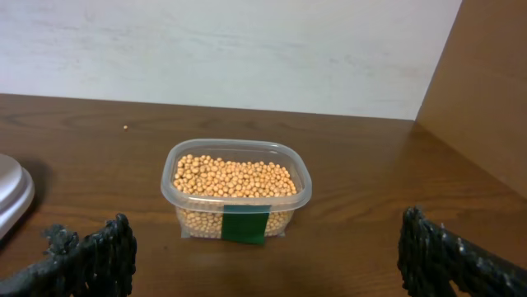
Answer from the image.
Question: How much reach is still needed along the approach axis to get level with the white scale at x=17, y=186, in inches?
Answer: Around 6.5 inches

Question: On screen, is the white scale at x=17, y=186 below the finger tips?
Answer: No

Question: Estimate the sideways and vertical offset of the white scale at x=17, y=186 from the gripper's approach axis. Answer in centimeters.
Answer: Left by 26.0 centimeters, then down by 8.4 centimeters

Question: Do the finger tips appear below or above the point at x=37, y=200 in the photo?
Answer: Below

